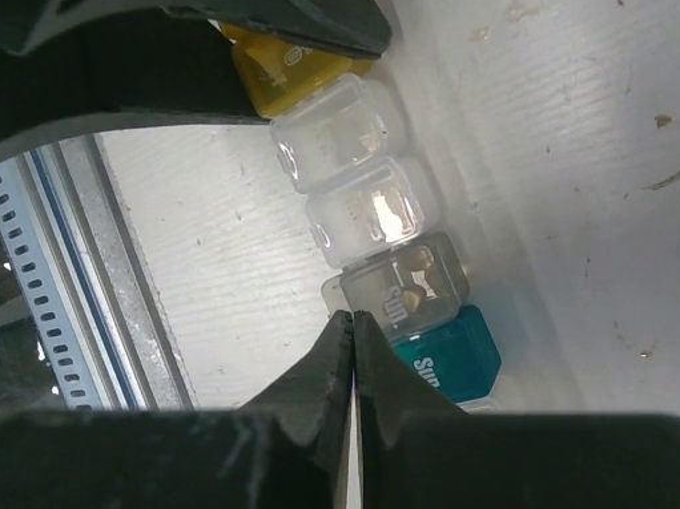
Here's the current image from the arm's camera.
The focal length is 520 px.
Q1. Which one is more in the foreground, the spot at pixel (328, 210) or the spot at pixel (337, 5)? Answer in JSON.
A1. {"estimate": "spot at pixel (337, 5)"}

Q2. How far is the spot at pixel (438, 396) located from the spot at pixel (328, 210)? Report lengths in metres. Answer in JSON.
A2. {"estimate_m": 0.103}

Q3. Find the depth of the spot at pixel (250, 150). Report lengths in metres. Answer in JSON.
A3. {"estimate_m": 0.216}

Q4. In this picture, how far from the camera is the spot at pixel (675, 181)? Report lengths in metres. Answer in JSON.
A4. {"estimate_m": 0.145}

